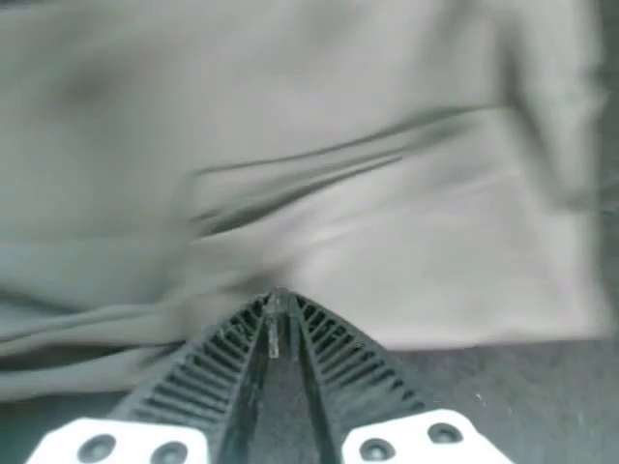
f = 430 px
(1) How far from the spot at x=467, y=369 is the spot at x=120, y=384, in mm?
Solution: 122 mm
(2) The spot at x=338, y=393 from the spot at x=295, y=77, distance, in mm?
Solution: 118 mm
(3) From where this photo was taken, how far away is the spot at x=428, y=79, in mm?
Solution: 160 mm
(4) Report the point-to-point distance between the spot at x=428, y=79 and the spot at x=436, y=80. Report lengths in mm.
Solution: 3 mm
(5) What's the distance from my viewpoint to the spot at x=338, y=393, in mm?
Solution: 88 mm
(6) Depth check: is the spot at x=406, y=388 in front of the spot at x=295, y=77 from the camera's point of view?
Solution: yes
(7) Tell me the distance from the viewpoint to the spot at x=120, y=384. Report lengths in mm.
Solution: 150 mm
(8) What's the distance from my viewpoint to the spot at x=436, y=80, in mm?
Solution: 160 mm
